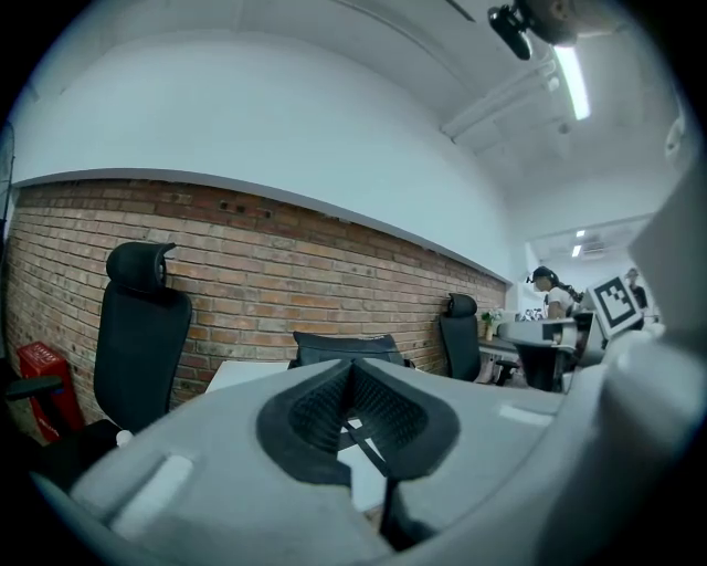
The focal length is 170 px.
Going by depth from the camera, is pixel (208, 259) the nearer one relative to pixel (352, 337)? Yes
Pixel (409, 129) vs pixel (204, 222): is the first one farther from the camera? Yes
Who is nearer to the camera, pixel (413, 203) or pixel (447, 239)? Pixel (413, 203)
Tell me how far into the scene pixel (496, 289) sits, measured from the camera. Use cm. About 184.0 cm
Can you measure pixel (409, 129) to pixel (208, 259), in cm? About 143.1 cm
